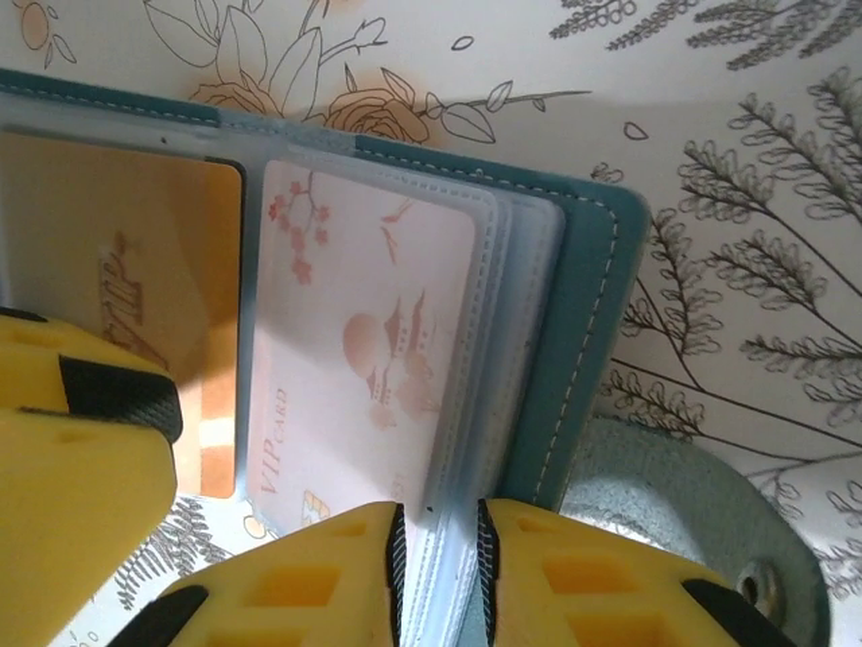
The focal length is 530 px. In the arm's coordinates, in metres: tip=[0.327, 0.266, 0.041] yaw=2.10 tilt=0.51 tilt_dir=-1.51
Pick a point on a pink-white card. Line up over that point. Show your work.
Pink-white card: at (364, 272)
Spot straight below the gripper: (445, 519)
Offset right in the picture ~ -0.016 m
Offset up in the picture ~ 0.044 m
Picture right, in the arm's axes = (cos(yaw), sin(yaw)) = (cos(2.10), sin(2.10)) = (-0.505, 0.863)
Picture up, in the arm's axes = (-sin(yaw), cos(yaw)) = (-0.863, -0.505)
Move = offset right * picture right + offset up * picture up = -0.016 * (-0.505, 0.863) + 0.044 * (-0.863, -0.505) = (-0.030, -0.036) m
New position = tip + move = (0.327, 0.266) + (-0.030, -0.036) = (0.297, 0.230) m
Length of the move = sqrt((-0.030)**2 + (-0.036)**2) = 0.047 m
Lined up to begin with (within 0.02 m)? 0.047 >= 0.02, so no
